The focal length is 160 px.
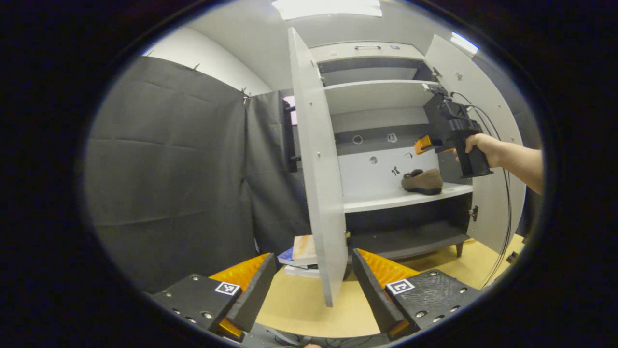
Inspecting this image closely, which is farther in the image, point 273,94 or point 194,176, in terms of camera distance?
point 273,94

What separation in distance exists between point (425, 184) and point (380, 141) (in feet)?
1.19

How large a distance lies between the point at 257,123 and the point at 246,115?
6.49 inches

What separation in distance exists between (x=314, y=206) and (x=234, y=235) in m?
0.98

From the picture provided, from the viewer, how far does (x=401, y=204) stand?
39.7cm

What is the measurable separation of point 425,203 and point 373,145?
16.62 inches

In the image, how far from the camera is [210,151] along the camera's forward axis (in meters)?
0.89

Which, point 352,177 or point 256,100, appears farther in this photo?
point 256,100

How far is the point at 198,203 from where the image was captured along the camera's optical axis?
729 millimetres

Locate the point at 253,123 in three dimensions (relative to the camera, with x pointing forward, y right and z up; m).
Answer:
(1.220, -0.493, 0.514)

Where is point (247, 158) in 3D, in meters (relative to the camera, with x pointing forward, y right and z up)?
(1.194, -0.508, 0.154)

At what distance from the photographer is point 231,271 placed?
3.58 inches

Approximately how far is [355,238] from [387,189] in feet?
1.00

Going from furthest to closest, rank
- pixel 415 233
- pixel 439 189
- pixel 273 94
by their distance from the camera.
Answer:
1. pixel 273 94
2. pixel 415 233
3. pixel 439 189

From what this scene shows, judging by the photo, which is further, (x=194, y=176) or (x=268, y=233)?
(x=268, y=233)

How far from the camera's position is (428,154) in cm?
60.2

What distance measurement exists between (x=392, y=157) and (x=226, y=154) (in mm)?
1080

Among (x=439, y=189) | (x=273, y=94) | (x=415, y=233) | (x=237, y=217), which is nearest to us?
(x=439, y=189)

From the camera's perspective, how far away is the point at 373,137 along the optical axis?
692 mm

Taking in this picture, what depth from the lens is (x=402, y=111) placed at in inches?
25.06

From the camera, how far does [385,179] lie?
0.68 meters

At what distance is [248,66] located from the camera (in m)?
2.06

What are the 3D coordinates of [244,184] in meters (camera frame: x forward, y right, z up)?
(1.136, -0.515, -0.081)
